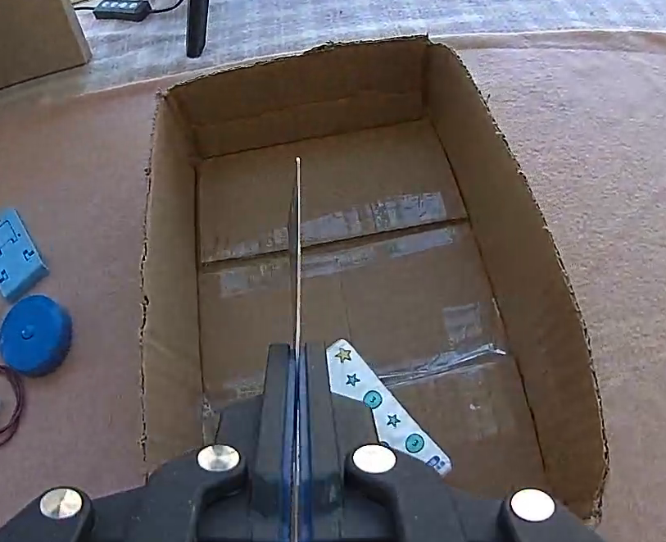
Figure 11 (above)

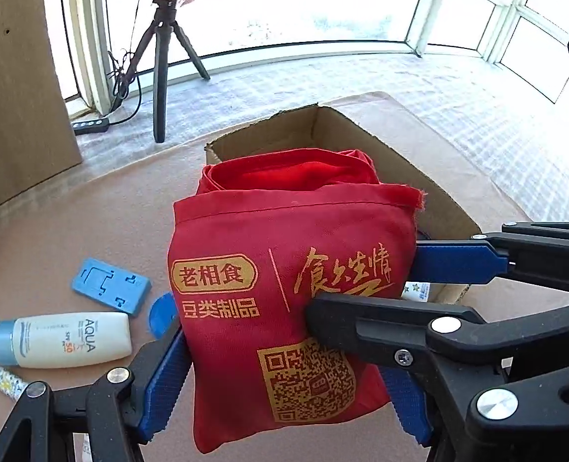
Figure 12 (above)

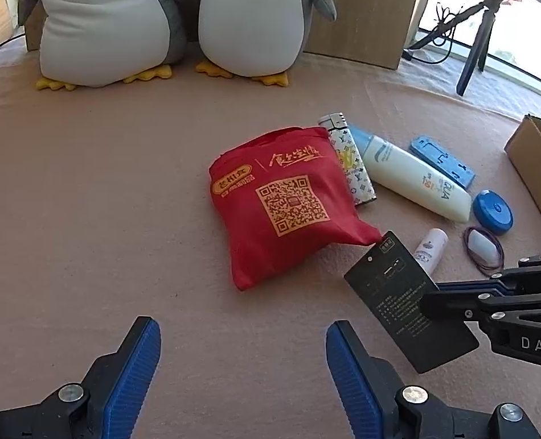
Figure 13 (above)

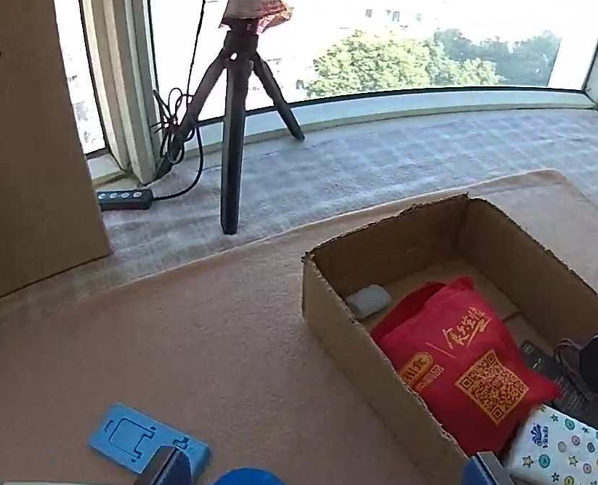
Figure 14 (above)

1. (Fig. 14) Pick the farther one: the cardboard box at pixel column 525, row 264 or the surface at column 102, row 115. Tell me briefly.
It would be the surface at column 102, row 115.
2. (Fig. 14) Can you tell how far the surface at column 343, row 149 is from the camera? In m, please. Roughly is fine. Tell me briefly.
Estimated at 0.53 m.
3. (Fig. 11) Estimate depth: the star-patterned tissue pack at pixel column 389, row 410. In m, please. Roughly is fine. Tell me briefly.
I'd estimate 0.20 m.
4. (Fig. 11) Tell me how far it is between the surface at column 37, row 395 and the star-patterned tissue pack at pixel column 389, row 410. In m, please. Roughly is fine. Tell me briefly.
Somewhere around 0.20 m.
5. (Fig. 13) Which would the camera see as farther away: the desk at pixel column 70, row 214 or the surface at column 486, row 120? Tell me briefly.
That would be the surface at column 486, row 120.
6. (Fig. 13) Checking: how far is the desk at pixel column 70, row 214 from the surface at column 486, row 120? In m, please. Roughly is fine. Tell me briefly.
Best guess: 0.54 m.
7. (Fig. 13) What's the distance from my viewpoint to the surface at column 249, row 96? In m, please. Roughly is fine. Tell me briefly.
It's about 0.35 m away.
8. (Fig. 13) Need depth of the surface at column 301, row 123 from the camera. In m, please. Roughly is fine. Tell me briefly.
Maybe 0.34 m.
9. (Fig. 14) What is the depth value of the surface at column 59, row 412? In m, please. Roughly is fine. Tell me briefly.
0.27 m.
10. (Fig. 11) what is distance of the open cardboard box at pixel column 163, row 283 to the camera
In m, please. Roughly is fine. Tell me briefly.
0.22 m or so.
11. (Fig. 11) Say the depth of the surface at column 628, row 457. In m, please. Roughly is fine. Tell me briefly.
I'd say 0.21 m.
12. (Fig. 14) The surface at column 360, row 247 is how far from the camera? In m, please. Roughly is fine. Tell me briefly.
Maybe 0.32 m.
